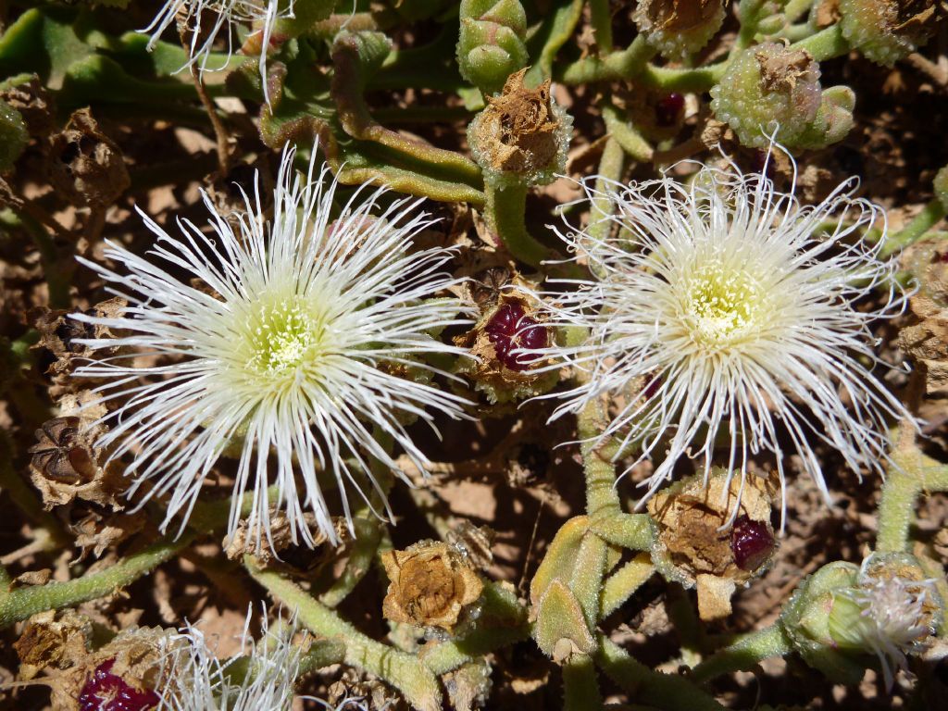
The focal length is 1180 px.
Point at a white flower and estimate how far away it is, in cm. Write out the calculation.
Position in the image: (274, 348)
Opposite edges: (101, 444), (447, 251)
Apparent size = sqrt((447 - 101)^2 + (444 - 251)^2) = 396 px
Physical size ≈ 3.4 cm
Depth = focal length * physical size / apparent size = 1180 * 3.4 / 396 = 10.1 cm
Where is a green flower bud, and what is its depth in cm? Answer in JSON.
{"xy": [817, 622], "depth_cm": 9.7}
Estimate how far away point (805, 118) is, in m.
0.103
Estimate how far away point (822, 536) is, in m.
0.128
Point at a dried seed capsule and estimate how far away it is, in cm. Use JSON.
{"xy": [520, 135], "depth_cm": 9.7}
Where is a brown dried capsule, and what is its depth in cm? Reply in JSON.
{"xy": [430, 585], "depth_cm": 9.7}
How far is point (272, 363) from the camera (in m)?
0.104
